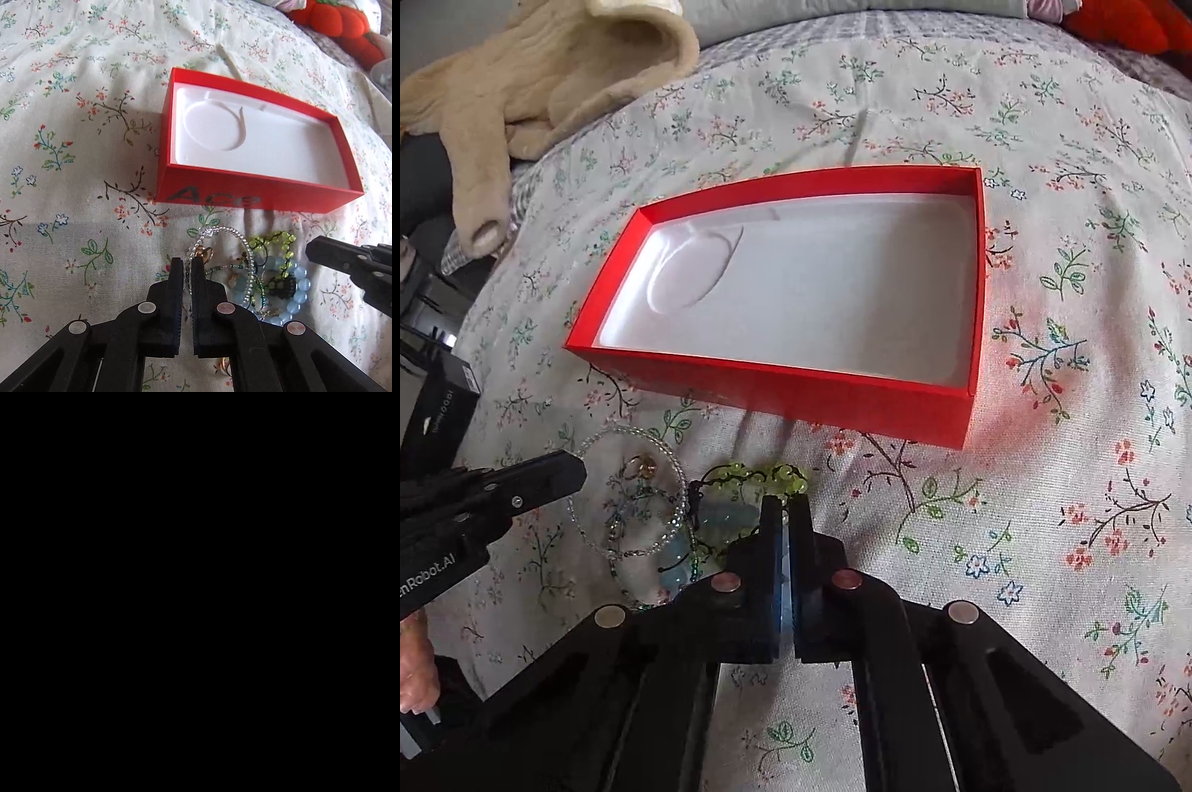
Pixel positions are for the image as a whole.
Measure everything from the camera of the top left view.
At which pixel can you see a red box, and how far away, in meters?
[253, 199], 0.168 meters

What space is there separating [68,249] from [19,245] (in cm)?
3.8

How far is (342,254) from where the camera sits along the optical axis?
13.3 cm

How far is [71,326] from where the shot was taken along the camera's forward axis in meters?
0.06

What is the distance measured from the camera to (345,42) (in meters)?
0.54

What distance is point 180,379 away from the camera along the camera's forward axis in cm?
11.7

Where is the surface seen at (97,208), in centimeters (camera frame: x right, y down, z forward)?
(-6.9, 0.8, 14.5)

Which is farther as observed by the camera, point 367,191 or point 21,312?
point 367,191

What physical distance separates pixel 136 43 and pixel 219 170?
263 mm

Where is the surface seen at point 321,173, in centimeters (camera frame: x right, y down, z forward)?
(11.6, -2.2, 18.2)

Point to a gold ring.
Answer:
[225,366]

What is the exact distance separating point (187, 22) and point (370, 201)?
403 mm

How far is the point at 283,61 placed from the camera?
1.155 ft

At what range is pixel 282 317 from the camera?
159 millimetres

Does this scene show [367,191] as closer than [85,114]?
No

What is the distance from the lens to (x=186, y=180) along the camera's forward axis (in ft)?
0.45

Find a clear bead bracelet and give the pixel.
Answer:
(226, 234)

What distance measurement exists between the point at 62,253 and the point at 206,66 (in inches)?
10.38

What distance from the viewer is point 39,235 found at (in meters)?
0.12

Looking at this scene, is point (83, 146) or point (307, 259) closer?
point (83, 146)
